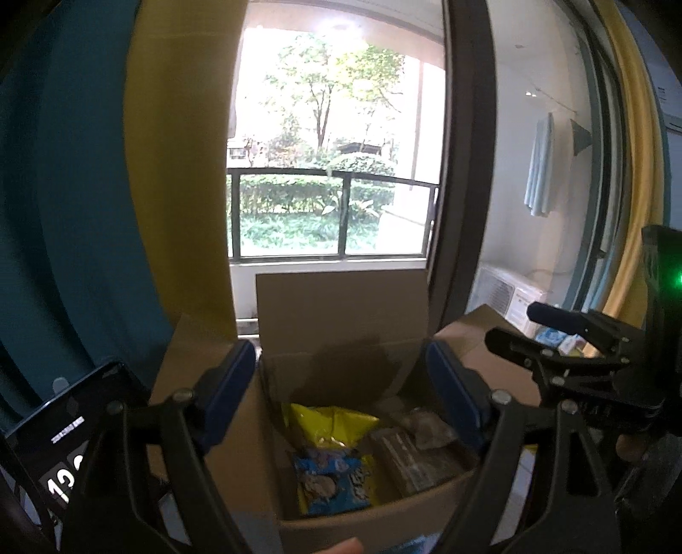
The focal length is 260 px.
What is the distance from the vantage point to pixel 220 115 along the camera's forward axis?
148 mm

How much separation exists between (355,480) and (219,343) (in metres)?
0.225

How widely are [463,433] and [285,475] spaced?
11.77 inches

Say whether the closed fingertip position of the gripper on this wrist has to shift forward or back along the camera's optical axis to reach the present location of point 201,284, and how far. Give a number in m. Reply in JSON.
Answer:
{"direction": "forward", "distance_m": 0.083}

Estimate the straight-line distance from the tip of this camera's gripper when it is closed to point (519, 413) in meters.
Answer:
0.092

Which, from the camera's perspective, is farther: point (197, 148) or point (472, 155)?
point (472, 155)

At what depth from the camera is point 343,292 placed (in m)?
0.335

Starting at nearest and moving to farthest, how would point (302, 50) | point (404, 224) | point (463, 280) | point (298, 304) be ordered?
point (298, 304) → point (463, 280) → point (302, 50) → point (404, 224)

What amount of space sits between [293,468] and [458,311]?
14.58 inches

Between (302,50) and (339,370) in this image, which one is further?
(302,50)

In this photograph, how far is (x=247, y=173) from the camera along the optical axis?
1417mm

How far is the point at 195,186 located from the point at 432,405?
16.44 inches

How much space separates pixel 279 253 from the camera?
5.700ft

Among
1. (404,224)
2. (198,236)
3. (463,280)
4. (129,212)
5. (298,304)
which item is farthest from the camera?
(404,224)

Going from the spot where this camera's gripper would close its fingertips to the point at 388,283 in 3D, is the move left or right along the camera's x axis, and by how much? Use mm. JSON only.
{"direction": "right", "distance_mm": 66}

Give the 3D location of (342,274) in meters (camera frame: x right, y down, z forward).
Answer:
(0.004, 0.000, 0.338)

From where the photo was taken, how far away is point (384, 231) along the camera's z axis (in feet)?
6.243

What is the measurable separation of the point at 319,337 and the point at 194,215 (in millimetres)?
214

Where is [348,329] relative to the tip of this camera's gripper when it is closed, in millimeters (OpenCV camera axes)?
(11, 37, 205)

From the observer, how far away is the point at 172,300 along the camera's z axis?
0.641 feet

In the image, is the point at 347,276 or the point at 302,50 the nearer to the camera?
the point at 347,276

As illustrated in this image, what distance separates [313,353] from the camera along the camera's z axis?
32.6 centimetres

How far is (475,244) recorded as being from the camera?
1.309ft

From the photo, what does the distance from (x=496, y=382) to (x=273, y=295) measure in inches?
12.21

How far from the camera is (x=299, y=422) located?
0.256 metres

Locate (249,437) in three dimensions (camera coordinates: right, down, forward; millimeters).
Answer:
(-84, 152, 198)

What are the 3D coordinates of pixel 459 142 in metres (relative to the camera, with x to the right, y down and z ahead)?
(0.195, -0.216, 0.358)
